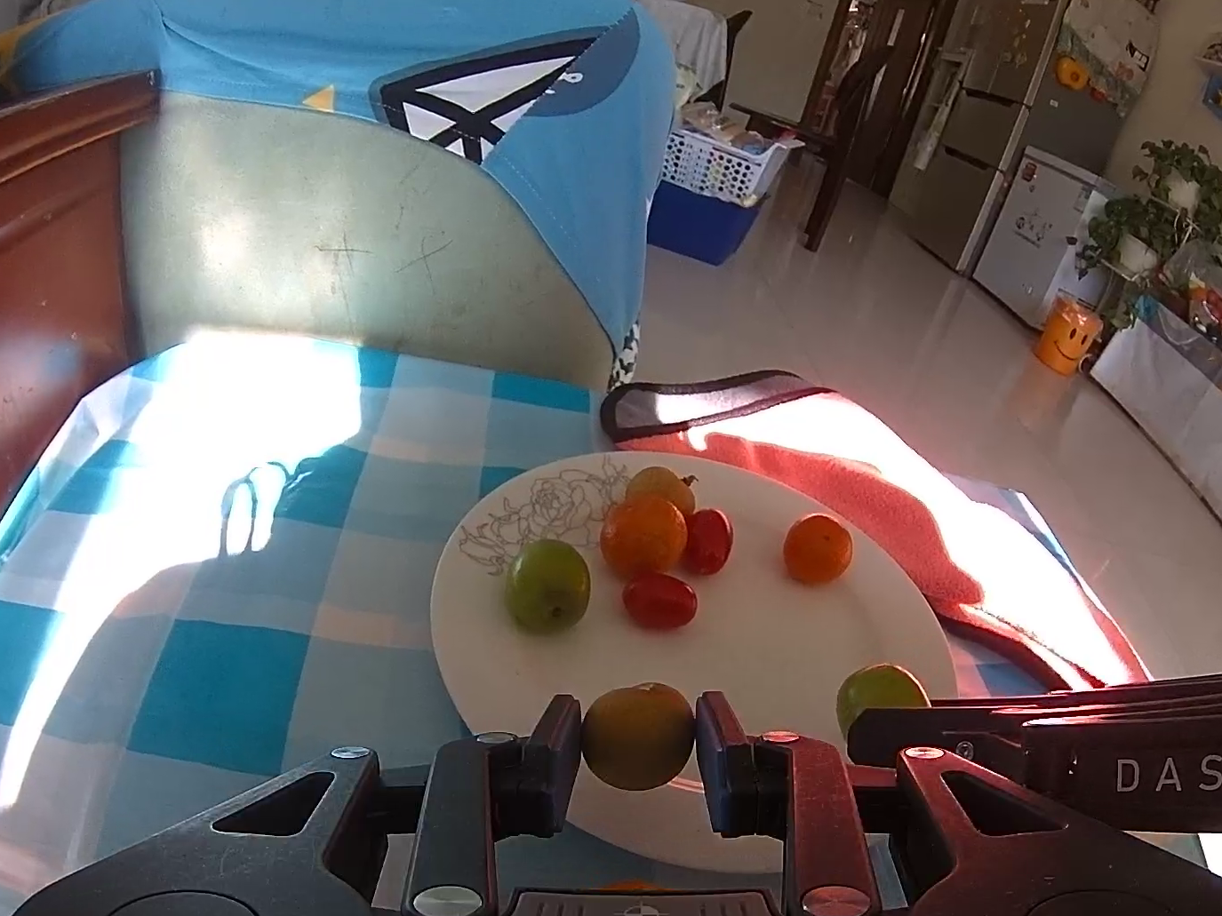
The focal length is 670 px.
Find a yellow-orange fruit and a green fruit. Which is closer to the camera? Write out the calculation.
Yellow-orange fruit: pixel (641, 736), depth ≈ 13.4 cm
Green fruit: pixel (547, 585), depth ≈ 22.0 cm
Compare the depths: 13.4 < 22.0
Closer to the camera: yellow-orange fruit
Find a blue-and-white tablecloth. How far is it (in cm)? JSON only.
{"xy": [199, 630], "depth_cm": 19.6}
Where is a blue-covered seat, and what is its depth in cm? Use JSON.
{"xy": [377, 159], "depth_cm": 27.8}
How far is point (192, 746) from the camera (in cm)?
16.5
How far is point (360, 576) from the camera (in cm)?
23.6
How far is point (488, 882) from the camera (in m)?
0.064
